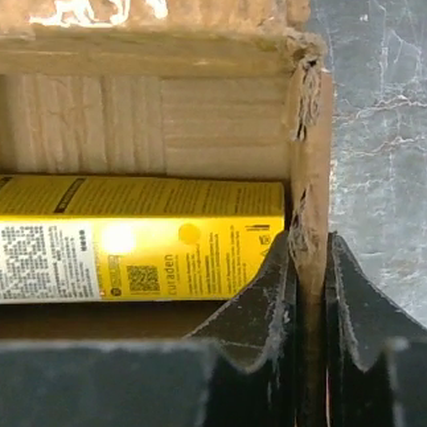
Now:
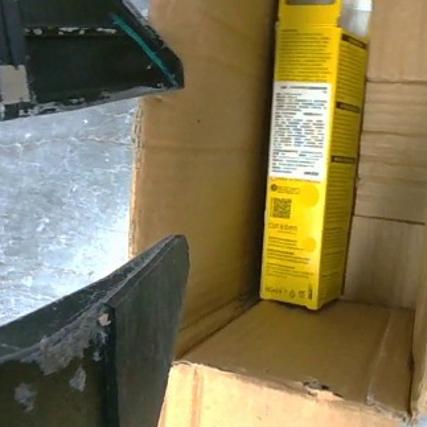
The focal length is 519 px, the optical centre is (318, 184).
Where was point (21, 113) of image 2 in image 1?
moved
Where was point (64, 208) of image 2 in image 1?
out of view
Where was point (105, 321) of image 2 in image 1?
on the gripper
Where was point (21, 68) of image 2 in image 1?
out of view
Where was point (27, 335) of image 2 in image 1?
on the gripper
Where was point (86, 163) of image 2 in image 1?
out of view
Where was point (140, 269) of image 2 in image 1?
on the gripper
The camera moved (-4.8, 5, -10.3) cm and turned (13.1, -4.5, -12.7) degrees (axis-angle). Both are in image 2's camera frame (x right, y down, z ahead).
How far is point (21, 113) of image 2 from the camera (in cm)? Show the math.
Same point in image 1: it moved, so can't triangulate
Estimated depth ≈ 14.5 cm
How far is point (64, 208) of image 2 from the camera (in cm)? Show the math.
Same point in image 1: out of view, so can't triangulate
Estimated depth ≈ 33.9 cm
